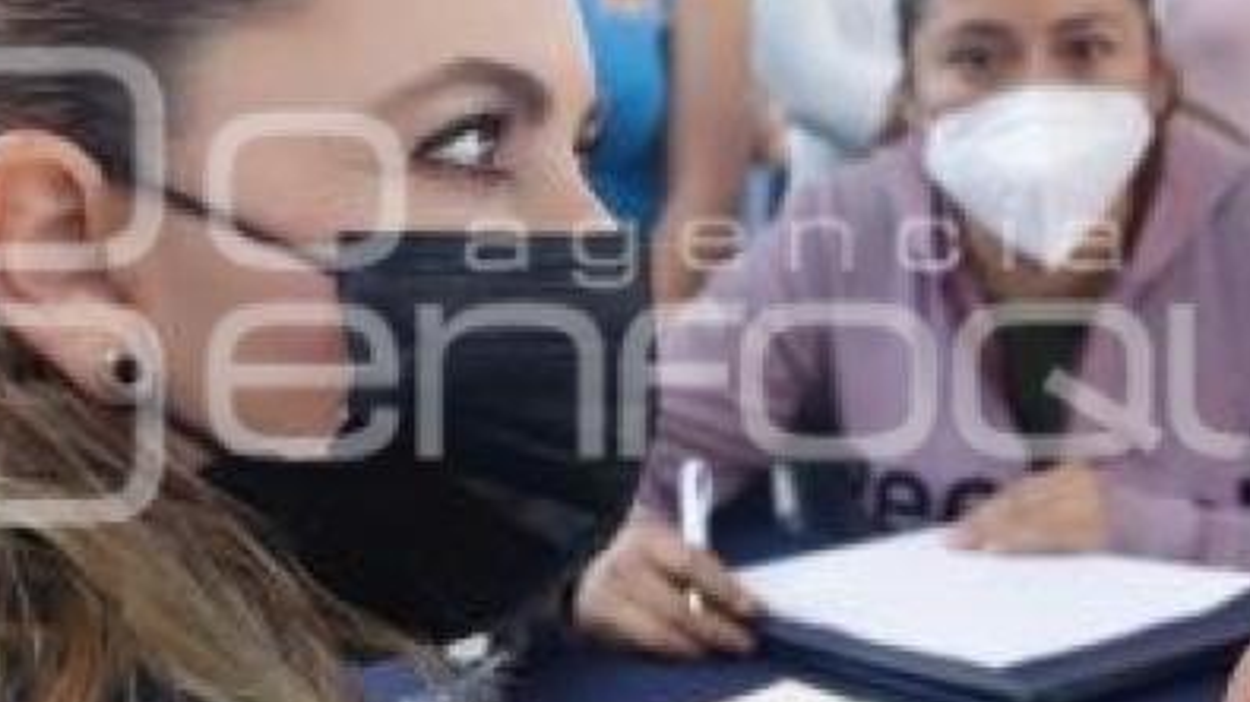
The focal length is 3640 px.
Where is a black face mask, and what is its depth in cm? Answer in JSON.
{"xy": [463, 425], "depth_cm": 124.8}
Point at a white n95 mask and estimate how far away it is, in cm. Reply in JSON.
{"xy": [1039, 162], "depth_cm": 188.1}
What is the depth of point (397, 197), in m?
1.209
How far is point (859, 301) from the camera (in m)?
1.960
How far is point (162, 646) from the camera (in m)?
1.116
